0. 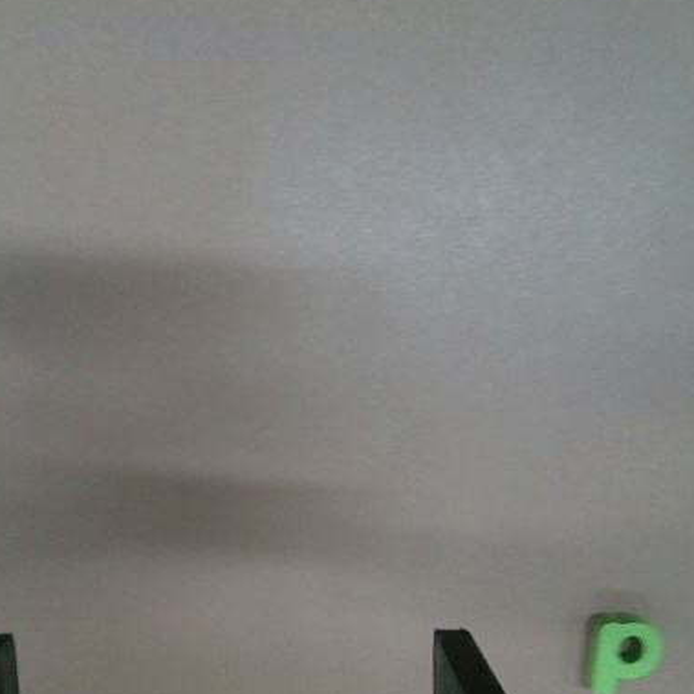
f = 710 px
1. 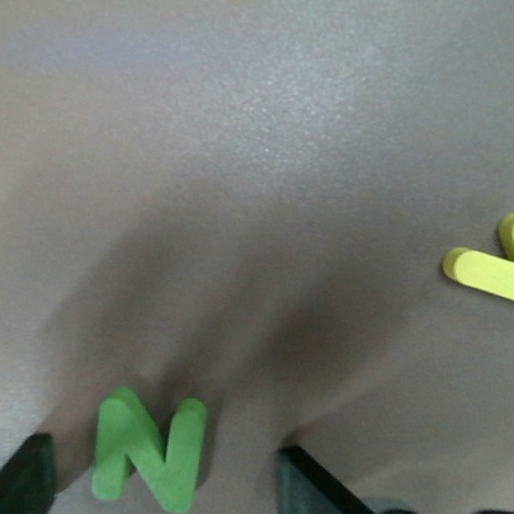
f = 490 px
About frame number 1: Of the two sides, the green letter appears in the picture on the left.
